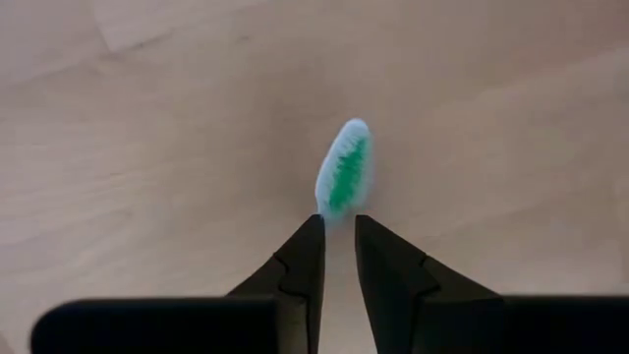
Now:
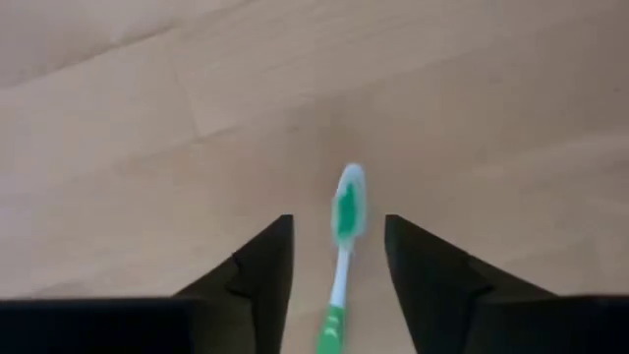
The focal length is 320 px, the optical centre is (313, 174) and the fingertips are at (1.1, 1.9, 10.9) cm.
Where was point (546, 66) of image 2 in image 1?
out of view
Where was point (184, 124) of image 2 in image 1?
[85, 32]
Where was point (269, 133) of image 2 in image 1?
[213, 45]
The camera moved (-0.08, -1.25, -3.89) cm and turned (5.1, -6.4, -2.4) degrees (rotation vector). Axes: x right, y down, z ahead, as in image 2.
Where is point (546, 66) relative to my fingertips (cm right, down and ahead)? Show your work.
Same point in image 1: out of view, so can't triangulate
Estimated depth ~ 13.0 cm
Right of the camera = (x - centre x) * depth / focal length = (546 - 313) * 13.0 / 320 = 9.5 cm
Down from the camera = (y - centre y) * depth / focal length = (66 - 174) * 13.0 / 320 = -4.4 cm
From the fingertips = (right, down, depth) - fingertips = (9.5, -4.4, 13.0) - (1.1, 1.9, 10.9) = (8.4, -6.3, 2.1) cm
Is that point where the fingertips would close? no
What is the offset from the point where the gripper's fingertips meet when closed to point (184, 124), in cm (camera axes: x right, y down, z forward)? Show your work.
Same point in image 1: (85, 32)
Lens distortion: small
Without the rotation = (85, 32) rotated by (-5.1, 6.4, 2.4) degrees = (146, 65)
Shift in y = 65 - 124 = -59 px
Pixels from centre = 65 - 174 = -109 px
Depth = (focal length * move down - pixels from centre * move ahead) / shift = (320 * (-1.25) - (-109) * (-3.89)) / (-59) = (-400 - 424.01) / (-59) = -824.01 / (-59) = 14.0 cm
Right of the camera = (x - centre x) * depth / focal length = (184 - 313) * 14.0 / 320 = -5.6 cm
Down from the camera = (y - centre y) * depth / focal length = (124 - 174) * 14.0 / 320 = -2.2 cm
From the fingertips = (right, down, depth) - fingertips = (-5.6, -2.2, 14.0) - (1.1, 1.9, 10.9) = (-6.7, -4.1, 3.1) cm
Is that point where the fingertips would close? no
